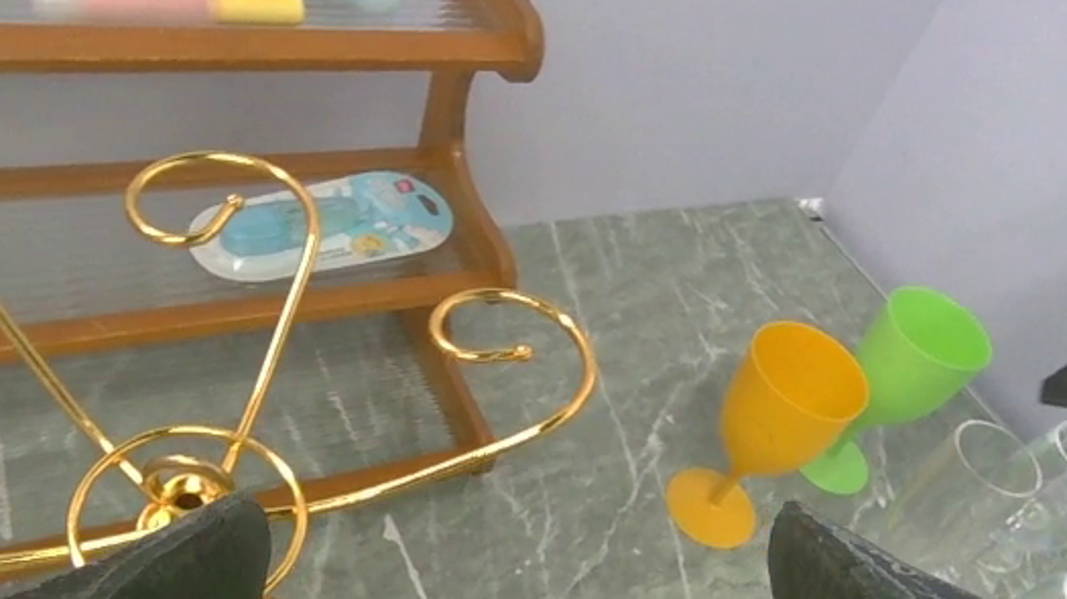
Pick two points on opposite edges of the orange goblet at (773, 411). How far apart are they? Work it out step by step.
True span ~ 18.4 cm
Edges: (675, 523), (836, 341)
Span in pixels = sqrt((836 - 675)**2 + (523 - 341)**2) = 243 px
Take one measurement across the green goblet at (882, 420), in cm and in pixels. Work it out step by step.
True span ~ 18.3 cm
Edges: (839, 492), (955, 303)
Span in pixels = sqrt((955 - 839)**2 + (492 - 303)**2) = 222 px
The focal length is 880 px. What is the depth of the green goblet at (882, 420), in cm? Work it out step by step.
Depth = focal length * true span / span in pixels = 880 * 18.3 / 222 = 72.5 cm
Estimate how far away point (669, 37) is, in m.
0.761
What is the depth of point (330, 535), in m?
0.586
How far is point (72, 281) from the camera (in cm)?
47.2
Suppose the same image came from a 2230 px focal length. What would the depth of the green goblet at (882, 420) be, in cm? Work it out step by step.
Depth = focal length * true span / span in pixels = 2230 * 18.3 / 222 = 183.8 cm
